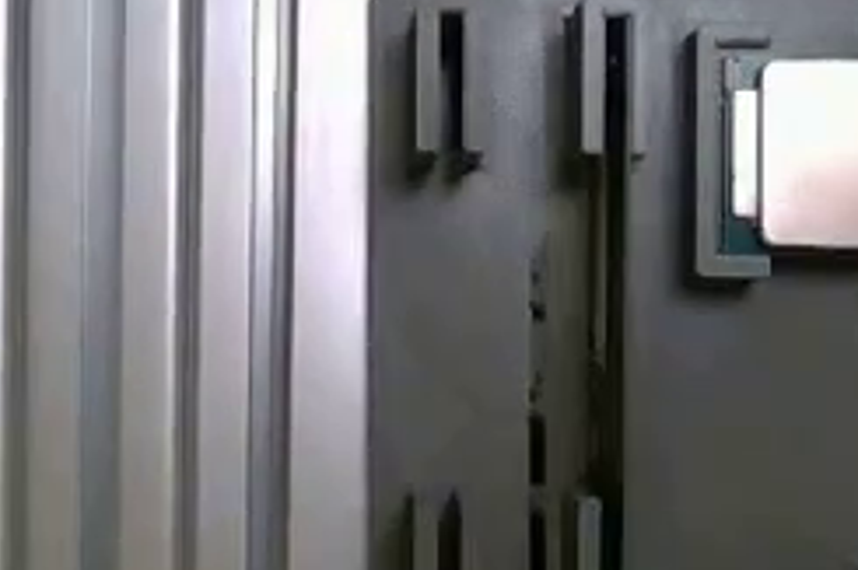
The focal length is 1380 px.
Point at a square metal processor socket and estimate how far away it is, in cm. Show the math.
Location: (842, 120)
Edges: (842, 61), (842, 250)
Apparent span = 250 − 61 = 189 px
True span ≈ 4.2 cm
Depth = focal length × true span / apparent span = 1380 × 4.2 / 189 = 30.7 cm
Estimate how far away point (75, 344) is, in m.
0.316
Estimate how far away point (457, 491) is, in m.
0.315
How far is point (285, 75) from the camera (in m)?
0.319
